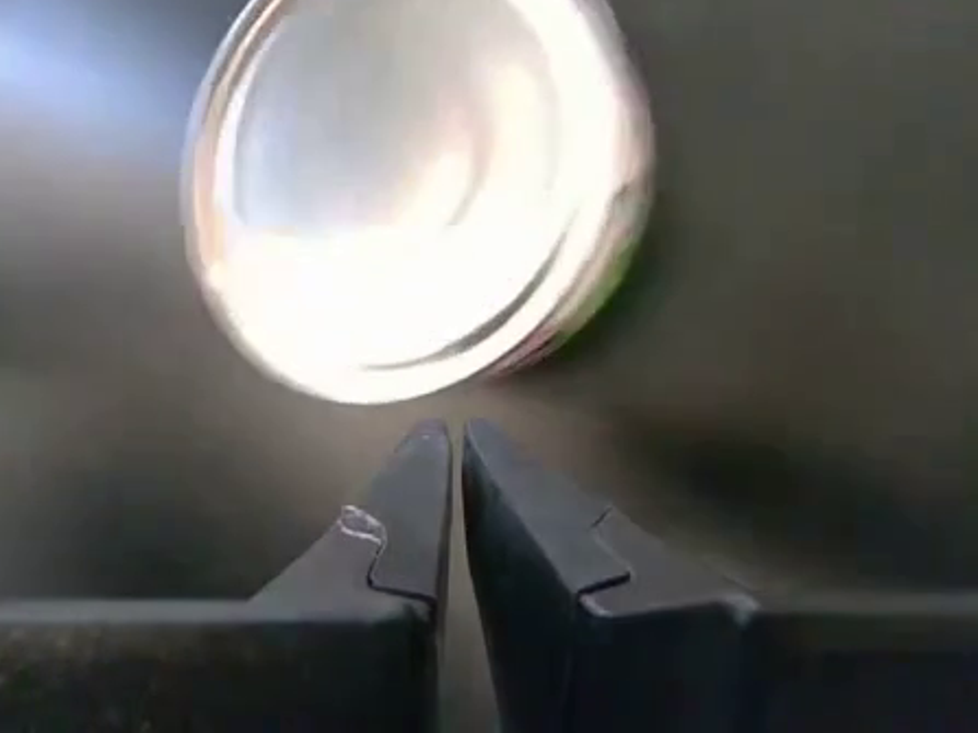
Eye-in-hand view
Input: In the gripper frame, how far must I translate up or down so I'm aligned with the green-labelled tuna tin at [418, 152]? Measure in cm. No need to be exact. Digits only. Count up as positive.
Output: +4
Input: Checking: how far is the green-labelled tuna tin at [418, 152] from my camera right now? Measure in cm. No need to be exact. Digits only.
Output: 12
